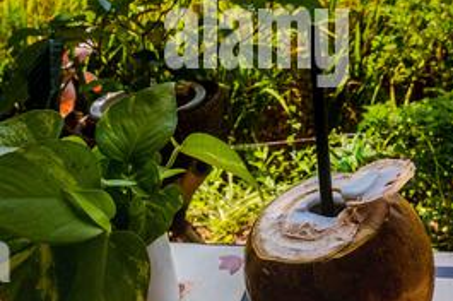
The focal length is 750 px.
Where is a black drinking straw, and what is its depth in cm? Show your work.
Location: (322, 134)
Endpoints: (311, 24), (329, 216)
Size in pixels = sqrt((329 - 311)^2 + (216 - 24)^2) = 193 px
Actual size ≈ 13.7 cm
Depth = focal length * actual size / size in pixels = 750 * 13.7 / 193 = 53.2 cm
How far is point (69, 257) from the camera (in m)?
0.486
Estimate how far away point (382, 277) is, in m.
0.488
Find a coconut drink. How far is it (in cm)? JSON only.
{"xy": [342, 269], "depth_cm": 48.2}
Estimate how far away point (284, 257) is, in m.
0.498
